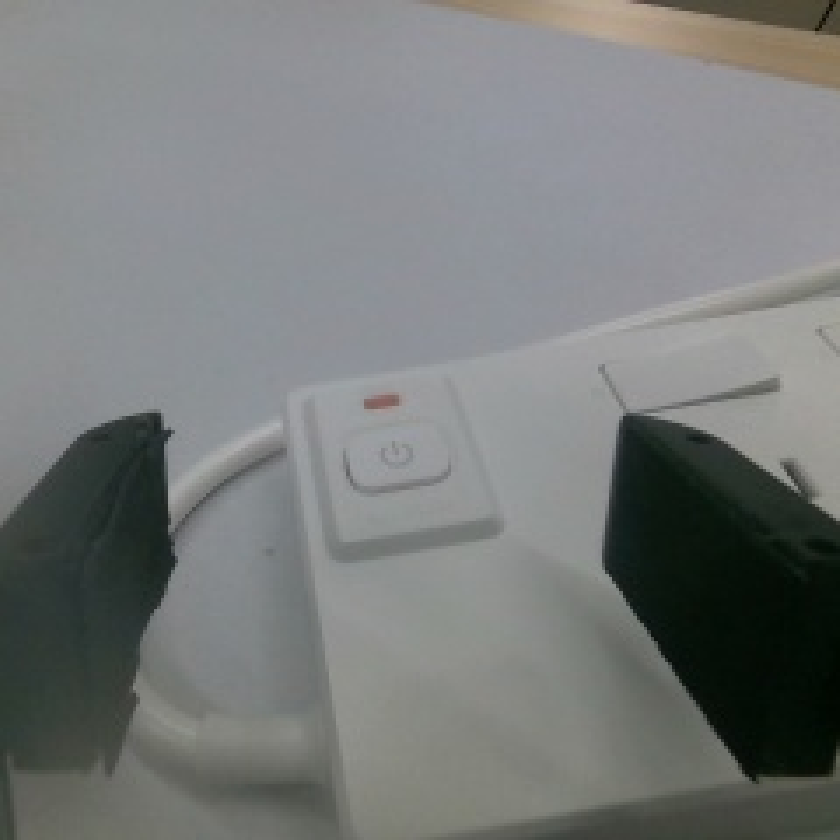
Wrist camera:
**Question:** Tell me how long the power button near [397, 456] is, end to end. I need it in millimeters. Roughly is fine.
**Answer:** ~18 millimetres

**Question:** Depth of the power strip near [516, 722] from the viewer? I need it in millimeters. Roughly is fine.
**Answer:** ~102 millimetres

**Question:** What distance separates the power button near [397, 456] from the camera? I need it in millimeters. Roughly is fine.
**Answer:** ~134 millimetres

